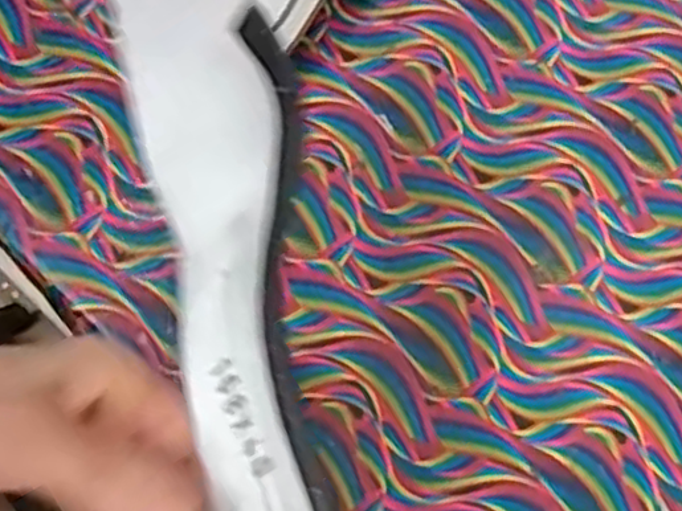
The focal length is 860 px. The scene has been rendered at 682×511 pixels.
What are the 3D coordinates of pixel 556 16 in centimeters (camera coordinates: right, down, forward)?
(12.3, -13.5, 48.8)

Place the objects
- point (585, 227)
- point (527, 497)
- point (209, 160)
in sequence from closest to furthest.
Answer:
1. point (209, 160)
2. point (527, 497)
3. point (585, 227)

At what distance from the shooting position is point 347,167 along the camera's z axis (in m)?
0.454

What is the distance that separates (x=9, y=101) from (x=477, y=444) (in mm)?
306

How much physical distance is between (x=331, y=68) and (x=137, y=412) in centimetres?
24.5

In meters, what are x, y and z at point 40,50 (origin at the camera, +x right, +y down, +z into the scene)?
(-0.163, -0.110, 0.479)

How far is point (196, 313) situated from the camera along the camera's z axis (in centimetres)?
30.7

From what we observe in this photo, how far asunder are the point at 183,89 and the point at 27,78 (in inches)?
7.93

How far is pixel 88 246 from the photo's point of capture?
443 mm

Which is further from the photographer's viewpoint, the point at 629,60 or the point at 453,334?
the point at 629,60

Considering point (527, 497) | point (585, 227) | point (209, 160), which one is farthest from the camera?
point (585, 227)

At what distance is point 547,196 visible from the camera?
0.451 metres

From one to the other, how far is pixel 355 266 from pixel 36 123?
187 millimetres

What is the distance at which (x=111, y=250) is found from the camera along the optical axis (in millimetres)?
442

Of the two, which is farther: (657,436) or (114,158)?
(114,158)

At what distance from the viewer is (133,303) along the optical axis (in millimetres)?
431

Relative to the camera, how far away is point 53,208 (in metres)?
0.450

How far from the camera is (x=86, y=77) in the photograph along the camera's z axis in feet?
1.545

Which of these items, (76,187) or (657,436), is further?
(76,187)

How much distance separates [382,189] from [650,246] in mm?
143

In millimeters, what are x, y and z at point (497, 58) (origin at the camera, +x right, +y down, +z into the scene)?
(87, -108, 478)

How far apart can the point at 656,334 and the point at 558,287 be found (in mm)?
54

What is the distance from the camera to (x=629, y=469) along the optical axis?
405 millimetres
